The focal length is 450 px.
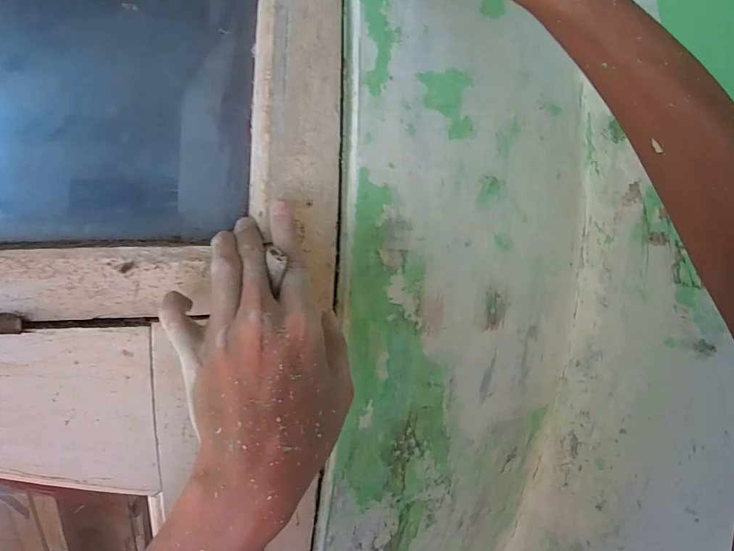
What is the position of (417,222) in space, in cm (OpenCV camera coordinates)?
(4.0, -4.1, 34.5)

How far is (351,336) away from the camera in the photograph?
329mm

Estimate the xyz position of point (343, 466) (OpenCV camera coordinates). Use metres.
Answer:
(-0.015, 0.159, 0.347)

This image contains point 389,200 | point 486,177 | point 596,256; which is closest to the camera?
point 389,200

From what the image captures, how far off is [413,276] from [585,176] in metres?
0.276

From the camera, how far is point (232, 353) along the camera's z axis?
0.211m

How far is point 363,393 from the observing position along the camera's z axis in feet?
1.126

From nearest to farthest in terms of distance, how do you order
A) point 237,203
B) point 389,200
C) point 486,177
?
1. point 237,203
2. point 389,200
3. point 486,177

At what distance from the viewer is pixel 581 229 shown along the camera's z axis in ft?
1.559

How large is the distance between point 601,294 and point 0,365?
556mm

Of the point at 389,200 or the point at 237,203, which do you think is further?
the point at 389,200

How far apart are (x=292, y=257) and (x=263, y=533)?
153mm

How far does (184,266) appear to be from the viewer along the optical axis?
0.255 m

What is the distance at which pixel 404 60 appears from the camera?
31.8cm

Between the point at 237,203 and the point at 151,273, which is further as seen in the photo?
the point at 237,203

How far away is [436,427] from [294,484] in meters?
0.229

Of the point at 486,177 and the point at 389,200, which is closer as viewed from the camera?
the point at 389,200

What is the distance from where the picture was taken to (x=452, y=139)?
0.355 m

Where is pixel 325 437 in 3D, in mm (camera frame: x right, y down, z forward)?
(-20, 83, 217)

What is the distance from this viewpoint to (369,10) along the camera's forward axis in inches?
11.62

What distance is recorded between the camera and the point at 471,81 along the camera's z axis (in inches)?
14.01

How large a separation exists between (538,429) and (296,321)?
1.342 feet

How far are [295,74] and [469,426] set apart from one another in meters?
0.354
